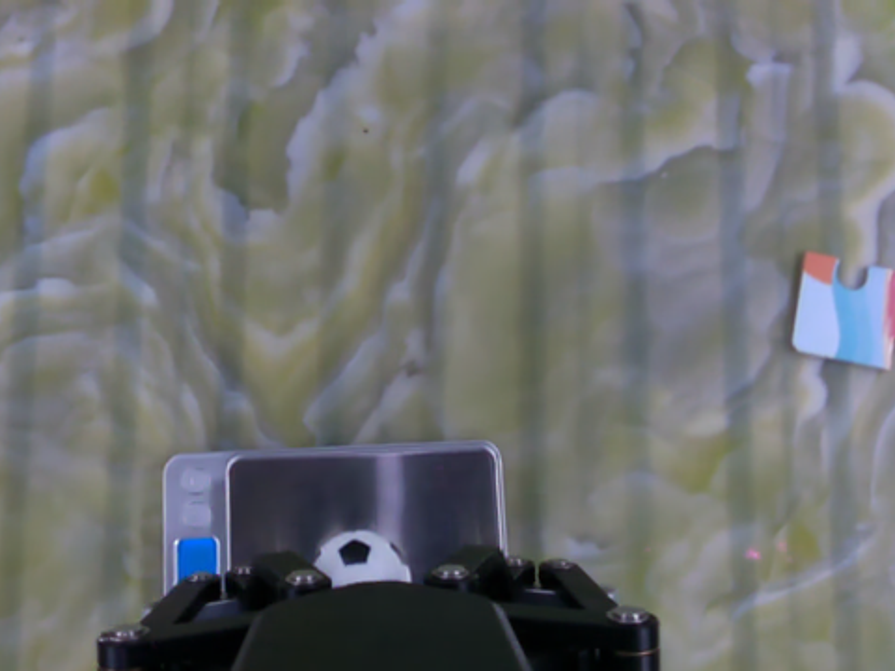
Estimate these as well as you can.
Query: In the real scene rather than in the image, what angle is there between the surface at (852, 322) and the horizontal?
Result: About 1 degree.
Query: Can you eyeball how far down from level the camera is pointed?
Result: About 81 degrees.
